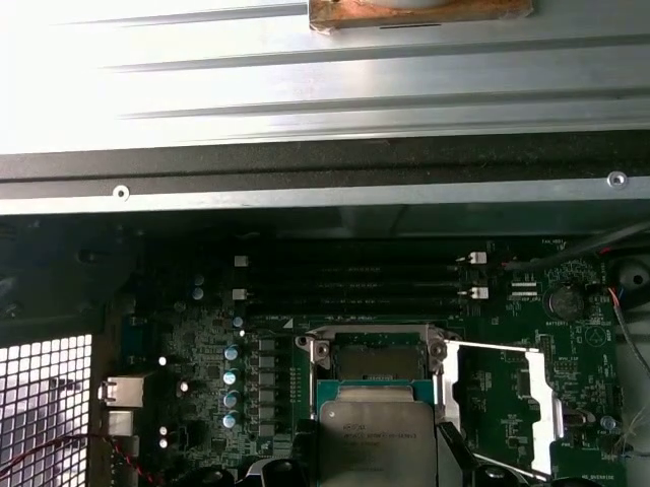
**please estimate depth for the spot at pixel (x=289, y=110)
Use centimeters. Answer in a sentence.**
It's 29.3 cm away.

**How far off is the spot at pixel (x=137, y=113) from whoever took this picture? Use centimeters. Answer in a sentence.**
The spot at pixel (x=137, y=113) sits about 30.4 cm away.

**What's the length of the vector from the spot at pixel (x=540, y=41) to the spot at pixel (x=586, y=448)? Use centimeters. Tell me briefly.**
27.0 cm or so.

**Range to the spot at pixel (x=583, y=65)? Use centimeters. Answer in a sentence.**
That's 27.8 cm.

